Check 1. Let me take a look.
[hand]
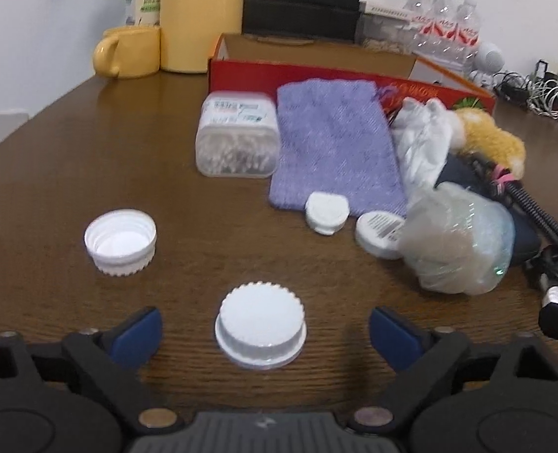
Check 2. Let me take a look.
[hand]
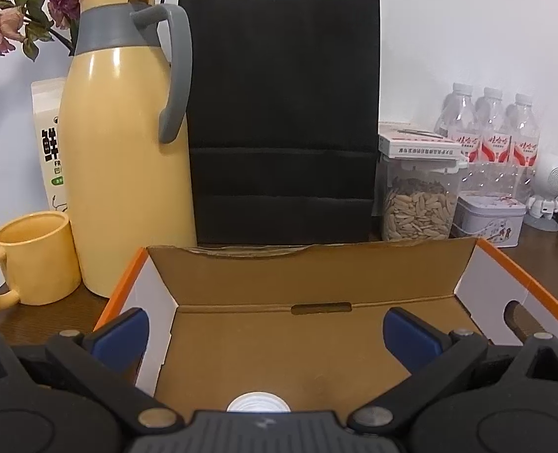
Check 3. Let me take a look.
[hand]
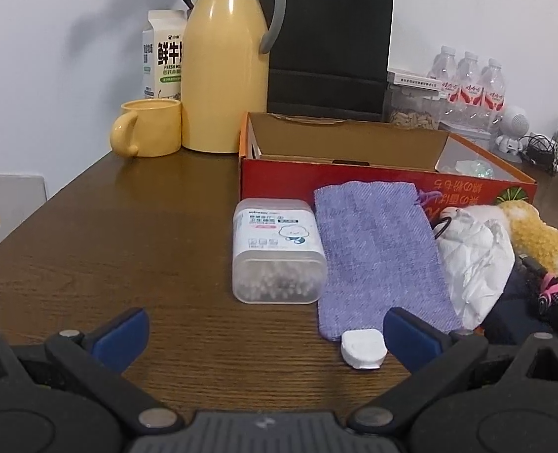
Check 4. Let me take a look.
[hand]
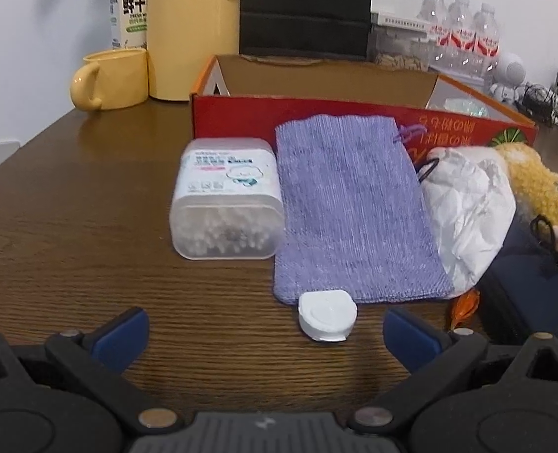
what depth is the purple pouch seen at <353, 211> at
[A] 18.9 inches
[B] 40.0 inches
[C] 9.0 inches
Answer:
C
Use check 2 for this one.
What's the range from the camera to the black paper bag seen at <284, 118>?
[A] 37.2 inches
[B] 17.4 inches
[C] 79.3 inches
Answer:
B
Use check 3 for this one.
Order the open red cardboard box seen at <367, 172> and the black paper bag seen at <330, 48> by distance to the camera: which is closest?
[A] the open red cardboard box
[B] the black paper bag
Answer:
A
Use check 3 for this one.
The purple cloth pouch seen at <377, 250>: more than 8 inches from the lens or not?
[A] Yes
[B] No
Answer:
A
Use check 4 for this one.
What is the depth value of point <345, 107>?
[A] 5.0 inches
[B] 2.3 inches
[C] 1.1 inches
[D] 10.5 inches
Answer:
D
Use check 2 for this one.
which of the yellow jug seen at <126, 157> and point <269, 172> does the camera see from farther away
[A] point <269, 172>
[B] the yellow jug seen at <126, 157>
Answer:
A
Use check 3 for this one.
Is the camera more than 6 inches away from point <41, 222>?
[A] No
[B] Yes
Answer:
B
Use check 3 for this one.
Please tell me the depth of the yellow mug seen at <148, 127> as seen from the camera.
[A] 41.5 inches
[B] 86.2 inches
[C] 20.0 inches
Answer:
C
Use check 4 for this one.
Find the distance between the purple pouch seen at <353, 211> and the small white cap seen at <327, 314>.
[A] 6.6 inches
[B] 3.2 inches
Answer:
B
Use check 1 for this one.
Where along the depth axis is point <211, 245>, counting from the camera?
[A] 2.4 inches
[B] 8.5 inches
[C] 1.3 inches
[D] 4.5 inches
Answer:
B
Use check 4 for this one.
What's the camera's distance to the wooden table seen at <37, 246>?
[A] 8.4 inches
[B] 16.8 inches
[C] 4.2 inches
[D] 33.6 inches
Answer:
A
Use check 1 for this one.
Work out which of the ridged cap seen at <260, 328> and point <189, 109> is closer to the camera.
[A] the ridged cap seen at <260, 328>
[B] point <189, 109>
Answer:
A
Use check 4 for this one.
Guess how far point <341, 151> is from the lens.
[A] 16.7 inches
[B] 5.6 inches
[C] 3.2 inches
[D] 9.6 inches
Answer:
D
